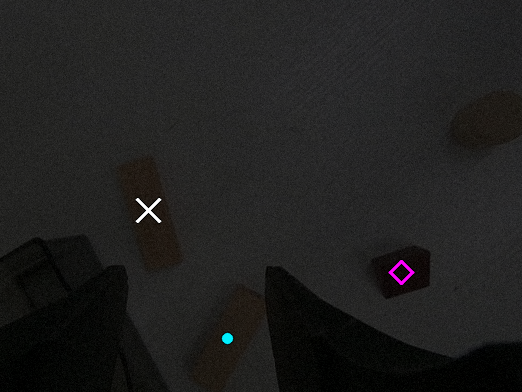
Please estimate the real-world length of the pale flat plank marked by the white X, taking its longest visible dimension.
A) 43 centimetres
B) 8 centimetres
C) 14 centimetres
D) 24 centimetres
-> B
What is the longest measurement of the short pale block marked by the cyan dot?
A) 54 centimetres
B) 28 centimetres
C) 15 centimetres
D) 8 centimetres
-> D
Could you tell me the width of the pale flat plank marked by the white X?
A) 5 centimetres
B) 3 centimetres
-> B
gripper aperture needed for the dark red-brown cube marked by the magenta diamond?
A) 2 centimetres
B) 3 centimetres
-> B
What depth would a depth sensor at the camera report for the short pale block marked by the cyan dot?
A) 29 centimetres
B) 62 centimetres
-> A
